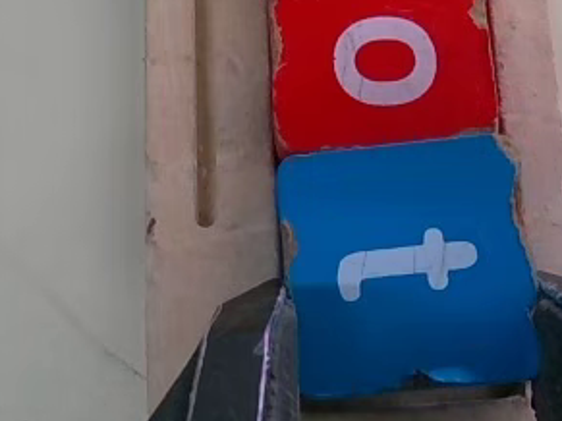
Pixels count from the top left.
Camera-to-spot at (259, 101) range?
roughly 11.0 centimeters

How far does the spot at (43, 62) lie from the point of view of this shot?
roughly 12.0 centimeters

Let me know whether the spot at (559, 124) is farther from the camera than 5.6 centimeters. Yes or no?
yes

